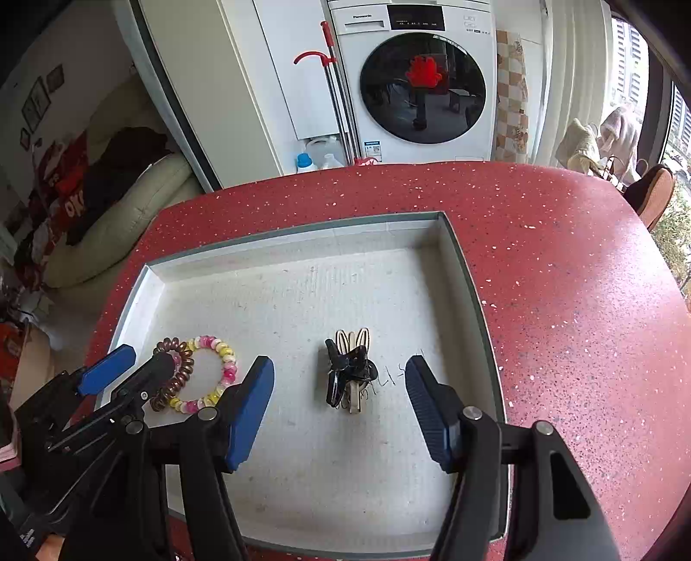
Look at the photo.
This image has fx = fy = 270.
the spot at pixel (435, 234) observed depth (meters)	0.192
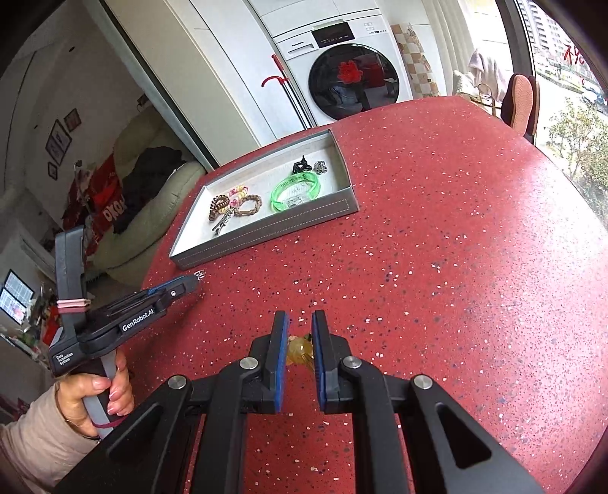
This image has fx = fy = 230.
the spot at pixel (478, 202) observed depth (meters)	0.196
